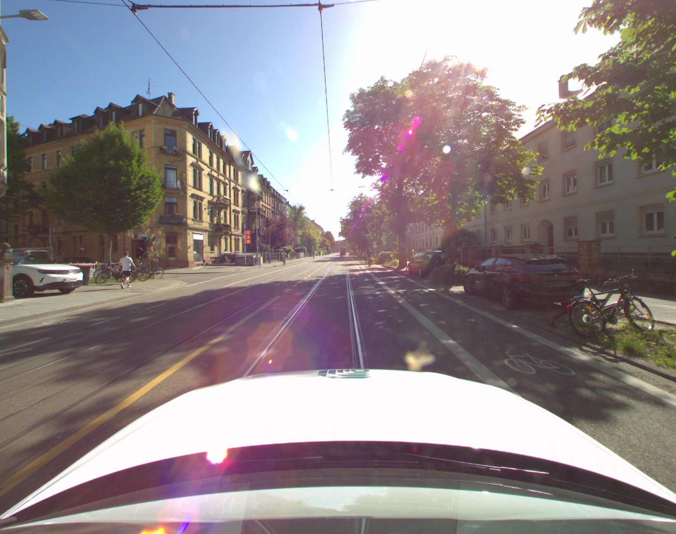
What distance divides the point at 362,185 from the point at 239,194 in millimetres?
34958

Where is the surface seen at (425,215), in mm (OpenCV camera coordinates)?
(4287, -2487, 15326)

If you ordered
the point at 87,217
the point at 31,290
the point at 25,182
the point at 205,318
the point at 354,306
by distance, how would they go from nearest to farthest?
the point at 205,318
the point at 354,306
the point at 31,290
the point at 87,217
the point at 25,182

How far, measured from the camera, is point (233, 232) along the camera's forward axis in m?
47.2

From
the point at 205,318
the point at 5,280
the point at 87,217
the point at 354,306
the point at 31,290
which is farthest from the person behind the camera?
the point at 87,217

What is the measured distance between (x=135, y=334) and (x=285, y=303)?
3.93 metres

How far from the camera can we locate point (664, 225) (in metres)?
14.6

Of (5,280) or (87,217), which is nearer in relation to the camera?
(5,280)

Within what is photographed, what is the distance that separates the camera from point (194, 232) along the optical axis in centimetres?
3526

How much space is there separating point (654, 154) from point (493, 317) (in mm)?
4069

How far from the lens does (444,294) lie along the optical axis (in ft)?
36.7

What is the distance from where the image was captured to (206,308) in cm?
877

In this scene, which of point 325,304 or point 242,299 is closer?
point 325,304

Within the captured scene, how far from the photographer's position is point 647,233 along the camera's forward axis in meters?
15.8

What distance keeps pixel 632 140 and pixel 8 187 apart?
80.9 feet

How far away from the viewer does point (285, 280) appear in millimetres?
16921

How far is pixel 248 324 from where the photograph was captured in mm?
6702

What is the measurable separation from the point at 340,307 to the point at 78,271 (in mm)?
11585

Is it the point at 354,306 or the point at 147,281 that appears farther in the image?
the point at 147,281

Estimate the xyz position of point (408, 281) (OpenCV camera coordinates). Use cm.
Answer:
(353, 70, 1578)

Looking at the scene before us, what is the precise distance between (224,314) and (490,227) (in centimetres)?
3128

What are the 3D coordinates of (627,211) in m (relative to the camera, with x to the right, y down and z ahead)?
(15.49, -2.93, 16.65)

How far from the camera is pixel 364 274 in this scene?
19967 mm
